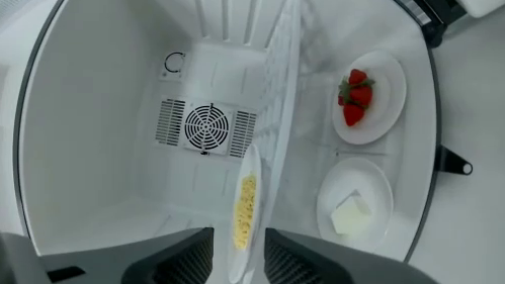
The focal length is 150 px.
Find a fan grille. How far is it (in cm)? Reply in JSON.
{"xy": [205, 124], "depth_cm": 26.6}
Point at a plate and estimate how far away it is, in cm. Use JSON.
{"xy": [376, 125], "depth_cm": 17.0}
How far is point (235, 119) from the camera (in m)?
0.281
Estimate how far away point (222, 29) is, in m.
0.225
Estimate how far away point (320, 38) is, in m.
0.196
